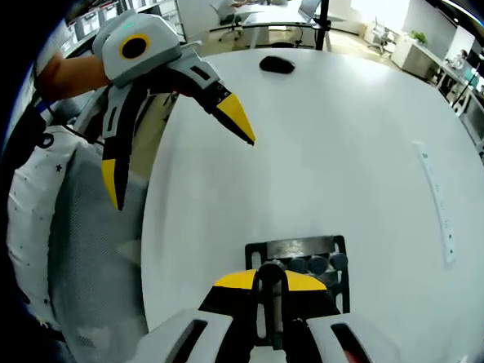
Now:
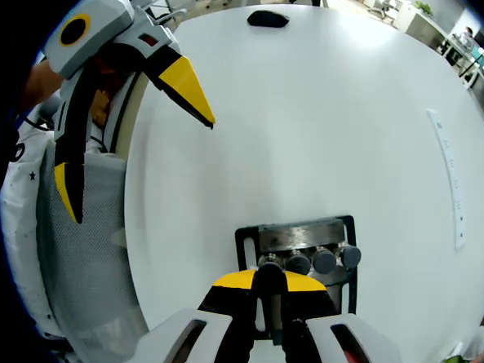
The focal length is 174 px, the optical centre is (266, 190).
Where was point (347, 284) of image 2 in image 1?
[340, 294]
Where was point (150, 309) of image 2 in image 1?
[155, 313]
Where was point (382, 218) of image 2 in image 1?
[370, 237]
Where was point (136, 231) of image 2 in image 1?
[153, 239]
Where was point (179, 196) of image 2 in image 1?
[198, 213]
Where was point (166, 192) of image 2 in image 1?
[186, 208]
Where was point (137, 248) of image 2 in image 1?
[152, 255]
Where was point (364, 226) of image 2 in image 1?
[354, 244]
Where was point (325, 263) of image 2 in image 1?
[319, 265]
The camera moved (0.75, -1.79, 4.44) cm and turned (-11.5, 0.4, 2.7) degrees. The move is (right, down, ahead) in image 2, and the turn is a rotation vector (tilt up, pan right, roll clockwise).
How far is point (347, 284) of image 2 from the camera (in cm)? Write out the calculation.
Match in image 1: (340, 294)
Lens distortion: too large to triangulate
Depth ≈ 17.5 cm
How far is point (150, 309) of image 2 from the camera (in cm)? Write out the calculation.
Match in image 1: (155, 313)
Lens distortion: too large to triangulate
Depth ≈ 17.4 cm
